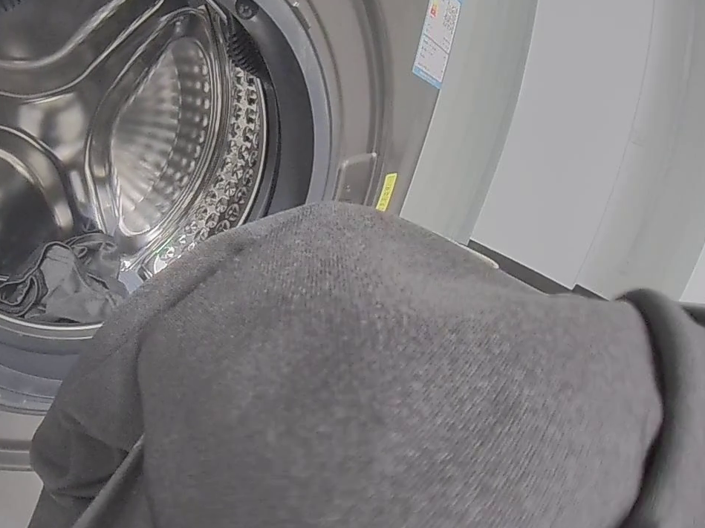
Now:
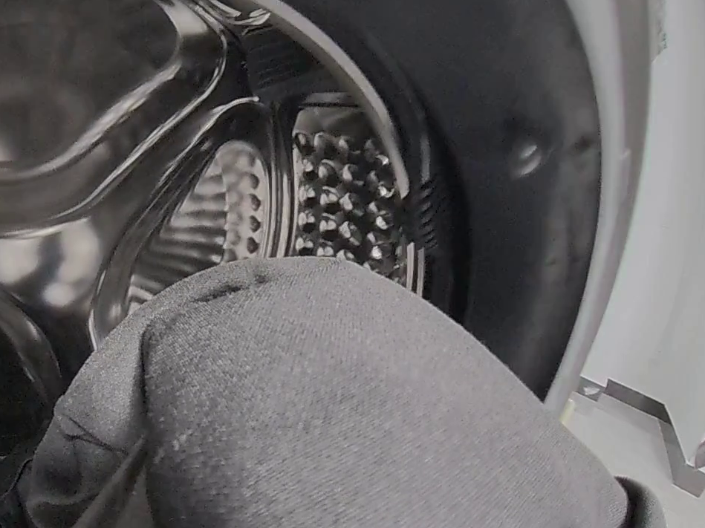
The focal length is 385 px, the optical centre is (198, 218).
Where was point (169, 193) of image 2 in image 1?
[133, 77]
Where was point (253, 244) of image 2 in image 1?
[195, 107]
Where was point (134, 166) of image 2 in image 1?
[107, 57]
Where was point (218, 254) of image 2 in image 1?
[171, 120]
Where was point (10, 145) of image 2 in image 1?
[25, 46]
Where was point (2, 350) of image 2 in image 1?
[24, 187]
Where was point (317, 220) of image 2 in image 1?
[239, 92]
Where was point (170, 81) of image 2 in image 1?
out of view
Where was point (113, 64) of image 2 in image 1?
out of view
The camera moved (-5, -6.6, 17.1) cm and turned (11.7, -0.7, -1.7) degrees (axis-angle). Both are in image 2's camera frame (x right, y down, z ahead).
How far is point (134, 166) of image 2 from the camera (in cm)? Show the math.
Match in image 1: (107, 57)
Lens distortion: too large to triangulate
Estimated depth ≈ 31.5 cm
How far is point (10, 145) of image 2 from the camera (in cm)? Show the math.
Match in image 1: (25, 46)
Lens distortion: too large to triangulate
Estimated depth ≈ 27.1 cm
